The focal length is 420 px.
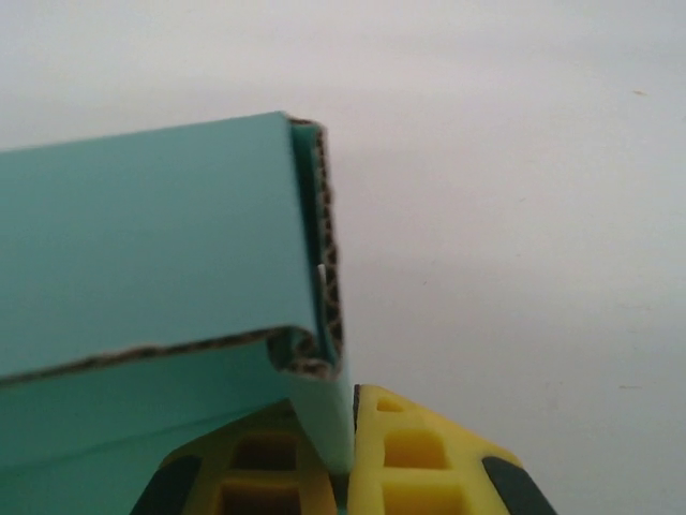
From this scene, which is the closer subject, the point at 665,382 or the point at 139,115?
the point at 665,382

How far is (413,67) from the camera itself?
0.23 meters

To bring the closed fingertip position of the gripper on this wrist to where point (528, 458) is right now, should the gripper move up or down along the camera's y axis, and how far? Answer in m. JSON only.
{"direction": "down", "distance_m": 0.036}

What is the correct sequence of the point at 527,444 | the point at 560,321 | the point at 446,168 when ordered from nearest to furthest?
the point at 527,444, the point at 560,321, the point at 446,168

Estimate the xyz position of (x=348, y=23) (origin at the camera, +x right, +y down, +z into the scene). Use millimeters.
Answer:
(2, -139, 247)

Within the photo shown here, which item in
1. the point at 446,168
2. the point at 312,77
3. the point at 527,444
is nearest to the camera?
the point at 527,444

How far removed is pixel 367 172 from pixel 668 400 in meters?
0.15

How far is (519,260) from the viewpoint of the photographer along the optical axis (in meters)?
0.18

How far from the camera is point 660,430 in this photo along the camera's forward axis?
0.15 meters

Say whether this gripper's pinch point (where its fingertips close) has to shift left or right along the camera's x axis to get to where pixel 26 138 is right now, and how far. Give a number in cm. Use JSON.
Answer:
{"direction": "left", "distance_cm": 15.2}

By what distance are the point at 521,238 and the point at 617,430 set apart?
0.08m

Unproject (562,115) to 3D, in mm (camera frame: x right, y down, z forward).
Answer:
(117, -76, 224)

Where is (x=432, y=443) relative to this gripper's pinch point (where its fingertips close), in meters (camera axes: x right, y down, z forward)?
(0.014, -0.004, -0.023)

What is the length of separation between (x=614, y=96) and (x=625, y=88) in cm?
1.0

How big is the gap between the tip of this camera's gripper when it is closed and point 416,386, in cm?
6.9

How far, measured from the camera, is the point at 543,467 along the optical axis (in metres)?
0.15

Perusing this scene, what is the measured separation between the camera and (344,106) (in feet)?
0.71

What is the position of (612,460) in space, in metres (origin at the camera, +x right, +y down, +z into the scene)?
(0.096, 0.073, 0.148)

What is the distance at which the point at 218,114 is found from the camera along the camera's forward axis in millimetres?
210

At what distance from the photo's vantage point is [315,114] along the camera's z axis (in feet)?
0.70

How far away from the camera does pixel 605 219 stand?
0.20 meters

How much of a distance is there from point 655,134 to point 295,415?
0.806 feet

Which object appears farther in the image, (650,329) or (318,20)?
(318,20)

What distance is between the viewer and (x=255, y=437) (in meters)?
0.07

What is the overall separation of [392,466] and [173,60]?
232mm

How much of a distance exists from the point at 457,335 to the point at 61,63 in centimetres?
24.2

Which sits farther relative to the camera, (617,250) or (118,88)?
(118,88)
